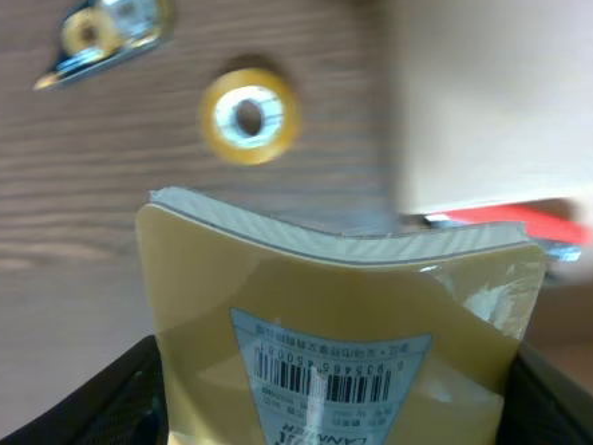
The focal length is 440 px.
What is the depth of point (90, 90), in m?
0.28
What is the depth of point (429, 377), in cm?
7.5
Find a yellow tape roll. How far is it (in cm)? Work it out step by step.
Location: (250, 86)
Opposite edges: (200, 116), (299, 116)
Apparent span = 299 - 200 = 99 px
Physical span ≈ 6.0 cm
Distance from the camera = focal length * physical span / apparent span = 440 * 6.0 / 99 = 26.7 cm
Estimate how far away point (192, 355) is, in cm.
8.3
